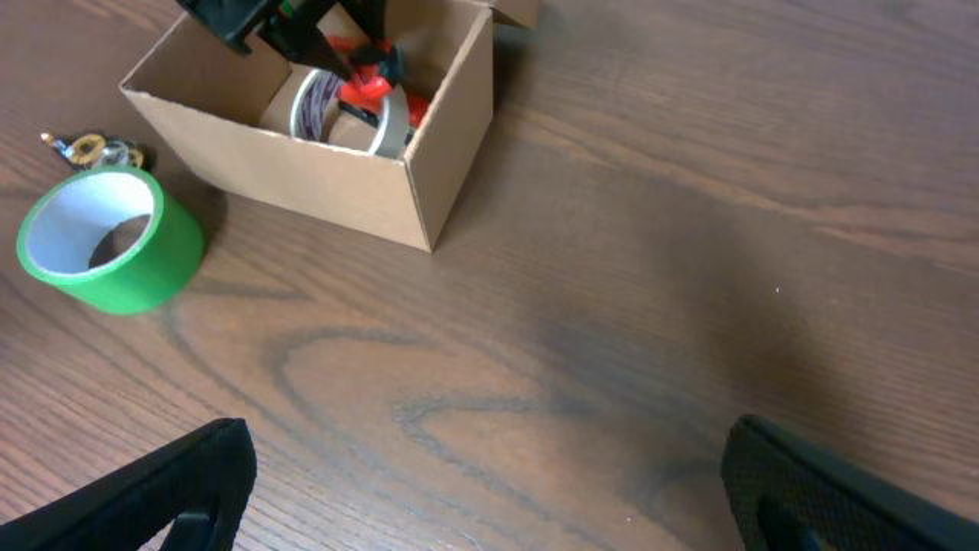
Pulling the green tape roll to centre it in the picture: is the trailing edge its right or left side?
left
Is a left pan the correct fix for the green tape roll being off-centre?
yes
